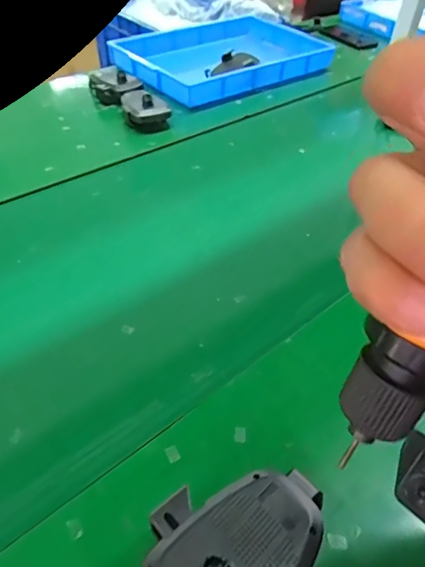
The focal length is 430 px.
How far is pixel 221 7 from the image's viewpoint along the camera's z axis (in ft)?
4.321

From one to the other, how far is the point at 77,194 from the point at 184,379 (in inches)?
12.25

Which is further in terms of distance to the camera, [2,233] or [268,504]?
[2,233]

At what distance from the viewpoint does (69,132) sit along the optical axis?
69.7 cm

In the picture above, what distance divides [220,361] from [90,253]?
9.87 inches

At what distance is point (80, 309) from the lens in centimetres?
62.6

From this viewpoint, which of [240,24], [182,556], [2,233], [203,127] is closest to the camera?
[182,556]

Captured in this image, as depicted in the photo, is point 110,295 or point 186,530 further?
point 110,295

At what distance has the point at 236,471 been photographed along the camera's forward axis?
1.076 feet

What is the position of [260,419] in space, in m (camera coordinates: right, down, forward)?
(0.039, 0.110, 0.346)

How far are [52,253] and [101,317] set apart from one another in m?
0.115

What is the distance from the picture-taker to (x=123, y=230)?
2.044 feet

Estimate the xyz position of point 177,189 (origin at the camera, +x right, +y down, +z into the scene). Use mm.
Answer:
(-52, -140, 642)

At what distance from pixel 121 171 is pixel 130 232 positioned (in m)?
0.093

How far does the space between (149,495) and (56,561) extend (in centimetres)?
6.9

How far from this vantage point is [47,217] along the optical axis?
1.947ft

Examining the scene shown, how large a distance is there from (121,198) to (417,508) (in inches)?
21.22

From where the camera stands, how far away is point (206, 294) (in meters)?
0.645

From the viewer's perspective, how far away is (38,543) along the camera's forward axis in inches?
11.23

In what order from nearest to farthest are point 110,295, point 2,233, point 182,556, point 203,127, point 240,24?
point 182,556, point 2,233, point 110,295, point 203,127, point 240,24

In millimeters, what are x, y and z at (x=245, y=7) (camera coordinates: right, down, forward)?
(97, -803, 1251)

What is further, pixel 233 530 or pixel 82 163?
pixel 82 163

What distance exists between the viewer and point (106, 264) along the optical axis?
629mm
